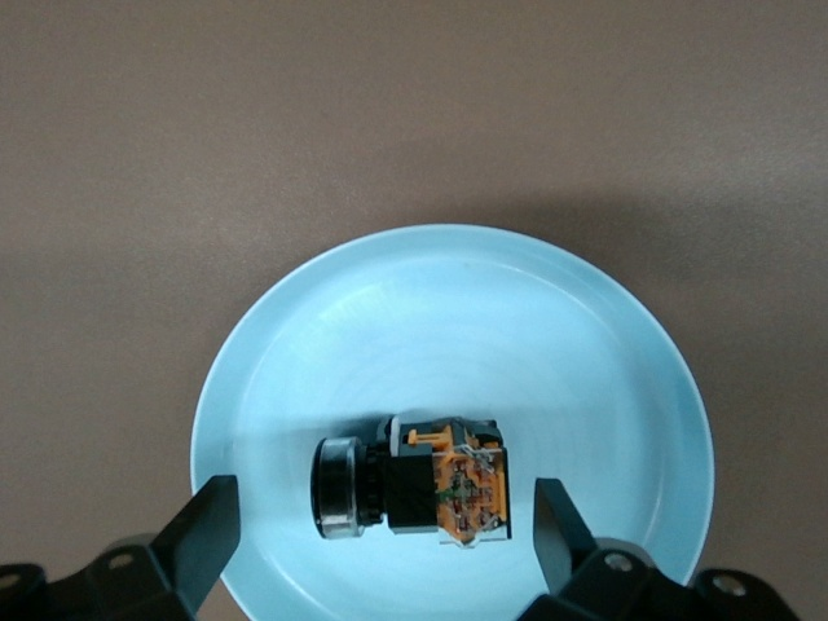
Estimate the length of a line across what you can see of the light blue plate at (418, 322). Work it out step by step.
Real size ≈ 17.8 cm
Opposite edges: (196, 423), (707, 423)
Size in the image = 707 - 196 = 511 px
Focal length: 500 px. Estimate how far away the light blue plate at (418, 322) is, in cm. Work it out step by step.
Distance from the camera = focal length × real size / size in the image = 500 × 17.8 / 511 = 17.4 cm
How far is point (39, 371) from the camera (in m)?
0.202
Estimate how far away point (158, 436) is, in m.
0.203
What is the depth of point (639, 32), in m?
0.170
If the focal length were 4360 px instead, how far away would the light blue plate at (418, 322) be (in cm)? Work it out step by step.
Distance from the camera = focal length × real size / size in the image = 4360 × 17.8 / 511 = 151.9 cm
